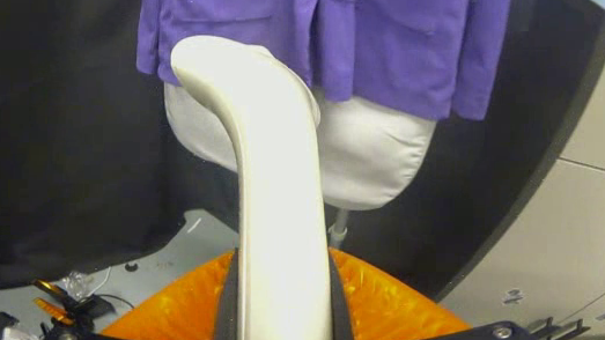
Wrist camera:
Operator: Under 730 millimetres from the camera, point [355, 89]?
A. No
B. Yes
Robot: B
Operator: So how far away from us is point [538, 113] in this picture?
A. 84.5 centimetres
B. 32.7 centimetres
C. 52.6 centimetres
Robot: B
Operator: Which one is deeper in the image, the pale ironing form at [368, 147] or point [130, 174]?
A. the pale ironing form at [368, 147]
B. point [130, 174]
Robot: B
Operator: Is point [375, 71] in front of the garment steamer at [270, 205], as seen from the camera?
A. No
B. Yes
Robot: A
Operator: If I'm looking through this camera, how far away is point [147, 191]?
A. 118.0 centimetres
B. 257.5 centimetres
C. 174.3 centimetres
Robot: A
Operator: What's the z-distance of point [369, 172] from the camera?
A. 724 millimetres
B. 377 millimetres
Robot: B
